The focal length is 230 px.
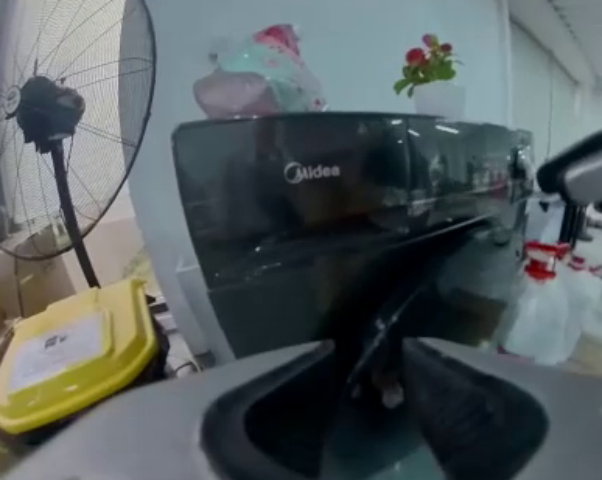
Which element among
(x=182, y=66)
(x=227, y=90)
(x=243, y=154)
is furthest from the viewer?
(x=182, y=66)

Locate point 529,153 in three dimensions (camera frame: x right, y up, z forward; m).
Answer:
(0.382, 0.150, 0.261)

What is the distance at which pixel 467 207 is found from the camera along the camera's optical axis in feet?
0.81

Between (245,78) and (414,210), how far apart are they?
0.21 m

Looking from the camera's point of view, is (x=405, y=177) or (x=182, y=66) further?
(x=182, y=66)

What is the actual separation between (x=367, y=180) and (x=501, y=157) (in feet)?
0.80

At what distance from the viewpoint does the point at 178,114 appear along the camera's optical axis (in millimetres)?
747

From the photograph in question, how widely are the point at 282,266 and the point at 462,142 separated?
24.6 centimetres

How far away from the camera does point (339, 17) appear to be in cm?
74.1

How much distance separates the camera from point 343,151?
189 millimetres

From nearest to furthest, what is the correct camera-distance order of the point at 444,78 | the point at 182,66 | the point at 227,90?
the point at 227,90, the point at 444,78, the point at 182,66

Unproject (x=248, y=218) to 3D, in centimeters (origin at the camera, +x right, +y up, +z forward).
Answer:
(-4.2, 1.7, 19.0)

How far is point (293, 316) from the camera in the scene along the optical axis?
0.23 m

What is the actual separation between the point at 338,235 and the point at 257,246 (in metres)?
0.07

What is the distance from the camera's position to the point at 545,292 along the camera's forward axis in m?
0.39

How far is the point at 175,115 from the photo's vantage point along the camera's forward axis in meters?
0.74

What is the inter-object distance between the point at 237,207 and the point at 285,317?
0.11m

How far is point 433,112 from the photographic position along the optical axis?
0.946 feet

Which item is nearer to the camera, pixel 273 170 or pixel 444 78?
pixel 273 170

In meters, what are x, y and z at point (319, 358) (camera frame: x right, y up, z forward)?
(0.006, -0.047, 0.088)

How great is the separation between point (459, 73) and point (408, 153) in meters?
1.44

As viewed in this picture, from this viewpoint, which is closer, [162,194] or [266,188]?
[266,188]

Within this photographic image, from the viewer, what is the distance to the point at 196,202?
0.18 metres
